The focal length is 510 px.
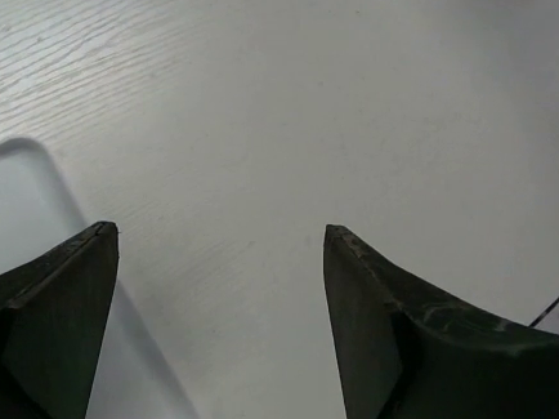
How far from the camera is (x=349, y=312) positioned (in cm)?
11.8

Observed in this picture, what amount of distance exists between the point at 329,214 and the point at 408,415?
0.324 m

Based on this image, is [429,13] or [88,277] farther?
[429,13]

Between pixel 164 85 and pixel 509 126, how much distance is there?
1.107ft

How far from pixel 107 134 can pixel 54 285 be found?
238 millimetres

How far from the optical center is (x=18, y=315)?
0.082 metres

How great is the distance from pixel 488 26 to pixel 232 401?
15.73 inches

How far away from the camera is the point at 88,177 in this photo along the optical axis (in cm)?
31.4

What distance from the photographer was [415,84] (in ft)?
1.437

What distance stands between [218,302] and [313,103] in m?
0.166

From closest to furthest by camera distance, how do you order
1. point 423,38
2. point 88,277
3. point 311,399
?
point 88,277 < point 311,399 < point 423,38

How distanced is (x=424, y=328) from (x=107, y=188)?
279 millimetres

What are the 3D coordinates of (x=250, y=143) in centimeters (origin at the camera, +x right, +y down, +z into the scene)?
(-2.2, -4.8, 36.7)

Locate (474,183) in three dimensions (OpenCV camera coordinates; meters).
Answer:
(0.177, -0.024, 0.477)

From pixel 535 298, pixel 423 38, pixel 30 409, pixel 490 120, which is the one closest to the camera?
pixel 30 409

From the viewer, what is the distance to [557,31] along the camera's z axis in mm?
523

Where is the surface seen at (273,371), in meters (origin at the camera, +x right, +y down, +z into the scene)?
(-0.005, 0.121, 0.386)

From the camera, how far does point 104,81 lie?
1.034ft

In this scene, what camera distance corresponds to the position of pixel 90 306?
124mm

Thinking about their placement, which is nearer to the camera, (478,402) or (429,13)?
(478,402)

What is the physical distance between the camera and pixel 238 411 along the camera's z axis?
0.374 meters

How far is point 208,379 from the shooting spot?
36.1cm

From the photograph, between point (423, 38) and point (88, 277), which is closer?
point (88, 277)
